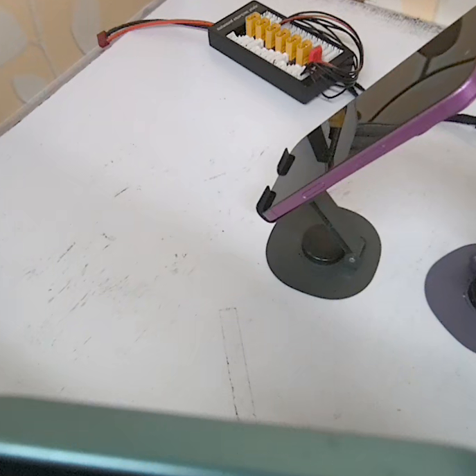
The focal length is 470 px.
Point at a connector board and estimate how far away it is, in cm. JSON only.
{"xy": [267, 45], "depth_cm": 46.1}
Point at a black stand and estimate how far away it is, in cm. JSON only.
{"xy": [322, 250], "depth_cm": 34.5}
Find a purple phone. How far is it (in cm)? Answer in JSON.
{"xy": [429, 88], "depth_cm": 21.5}
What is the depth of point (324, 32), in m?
0.451
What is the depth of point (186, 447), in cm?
4.7
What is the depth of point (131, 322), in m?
0.333
